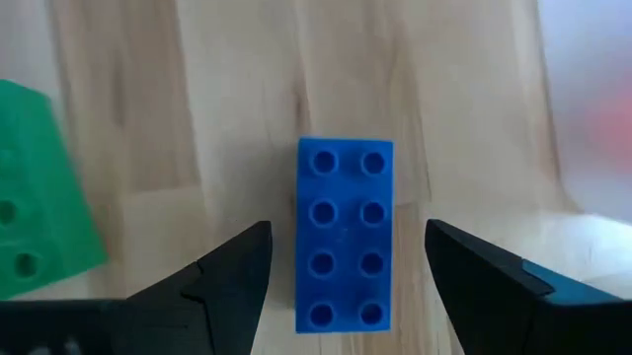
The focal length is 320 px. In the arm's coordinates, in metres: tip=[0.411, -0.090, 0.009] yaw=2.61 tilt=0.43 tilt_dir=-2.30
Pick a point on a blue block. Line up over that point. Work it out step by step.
Blue block: at (346, 166)
Where the gripper would land: (353, 231)
Offset right in the picture ≈ -0.003 m
Offset up in the picture ≈ 0.021 m
Picture right, in the arm's axes = (cos(yaw), sin(yaw)) = (cos(2.61), sin(2.61)) = (-0.862, 0.507)
Picture up, in the arm's axes = (-sin(yaw), cos(yaw)) = (-0.507, -0.862)
Move = offset right * picture right + offset up * picture up = -0.003 * (-0.862, 0.507) + 0.021 * (-0.507, -0.862) = (-0.008, -0.020) m
New position = tip + move = (0.411, -0.090) + (-0.008, -0.020) = (0.403, -0.110) m
Length of the move = sqrt((-0.008)^2 + (-0.020)^2) = 0.022 m
Lined up before the move (within 0.02 m)? 0.022 >= 0.02, so no
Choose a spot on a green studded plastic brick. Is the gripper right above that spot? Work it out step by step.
Green studded plastic brick: at (51, 247)
Where the gripper would land: (353, 231)
Offset right in the picture ≈ -0.094 m
Offset up in the picture ≈ -0.004 m
Picture right, in the arm's axes = (cos(yaw), sin(yaw)) = (cos(2.61), sin(2.61)) = (-0.862, 0.507)
Picture up, in the arm's axes = (-sin(yaw), cos(yaw)) = (-0.507, -0.862)
Move = offset right * picture right + offset up * picture up = -0.094 * (-0.862, 0.507) + (-0.004) * (-0.507, -0.862) = (0.083, -0.044) m
New position = tip + move = (0.411, -0.090) + (0.083, -0.044) = (0.494, -0.134) m
Length of the move = sqrt(0.083^2 + (-0.044)^2) = 0.094 m
Lined up (within 0.02 m)? 0.094 >= 0.02, so no
